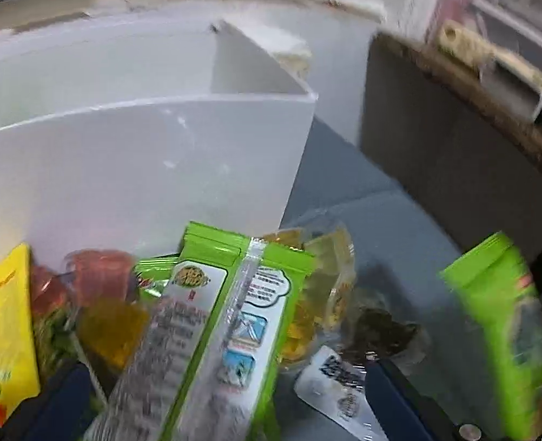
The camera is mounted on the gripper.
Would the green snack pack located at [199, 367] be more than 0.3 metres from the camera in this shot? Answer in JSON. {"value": false}
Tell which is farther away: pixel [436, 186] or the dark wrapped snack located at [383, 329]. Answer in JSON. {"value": "pixel [436, 186]"}
